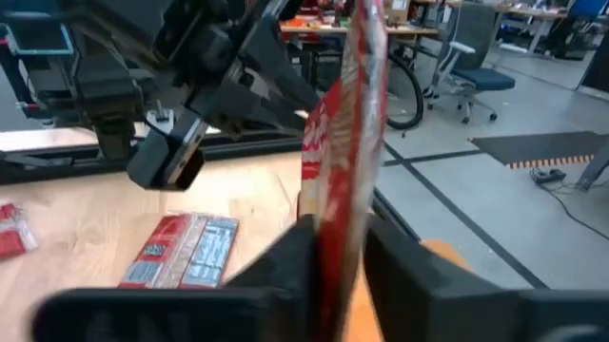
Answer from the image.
Query: what is distance of pixel <146, 235> to the camera
In centimetres, please. Number only.
Result: 39.0
Query: distance camera pixel <439, 66>
In centimetres, please. Number only.
Result: 312.1
Query: Would you say pixel <539, 300> or pixel <257, 35> is farther from the camera?
Result: pixel <257, 35>
Query: Find the distance between pixel <301, 309> and the camera. In centimetres, please. Number only.
Result: 6.5
Query: Judging from the image, how far is pixel <539, 300> from pixel <257, 35>? In centimetres, please. Number only.
Result: 18.9
Query: So how far away from us is pixel <262, 106> in this picture? In centimetres, please. Number only.
Result: 19.2
